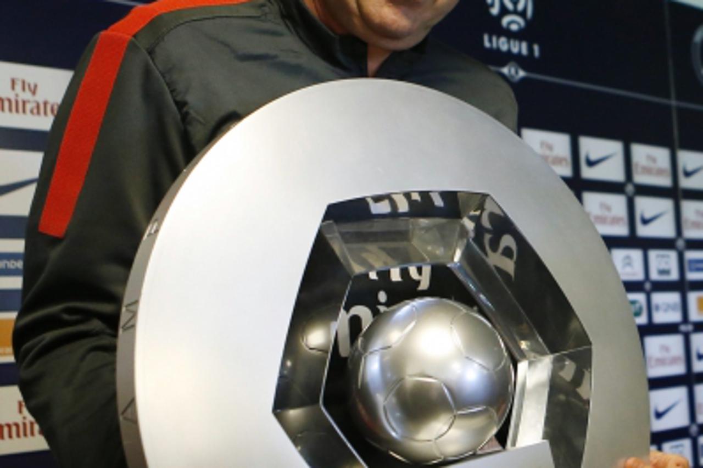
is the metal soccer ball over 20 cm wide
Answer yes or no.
no

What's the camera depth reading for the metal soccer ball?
110.4 cm

